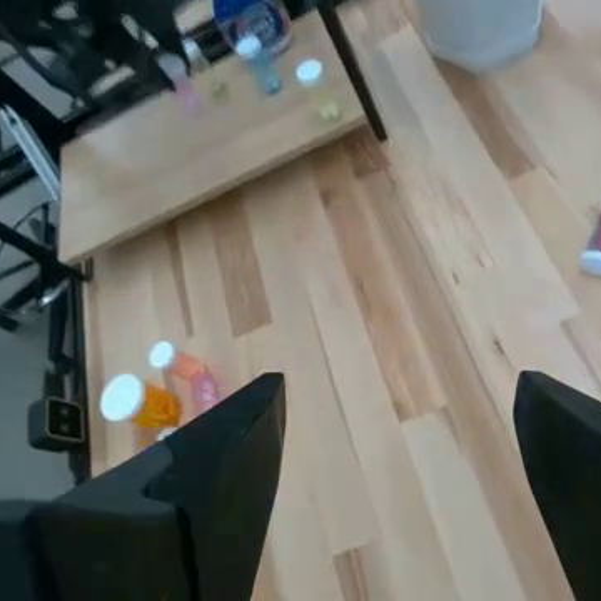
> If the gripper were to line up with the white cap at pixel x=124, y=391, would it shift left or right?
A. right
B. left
B.
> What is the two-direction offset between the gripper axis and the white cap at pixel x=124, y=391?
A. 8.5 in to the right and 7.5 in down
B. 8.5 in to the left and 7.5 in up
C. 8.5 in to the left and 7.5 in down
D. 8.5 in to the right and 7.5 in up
C.
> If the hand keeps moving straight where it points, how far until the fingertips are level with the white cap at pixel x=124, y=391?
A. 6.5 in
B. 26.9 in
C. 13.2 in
C.
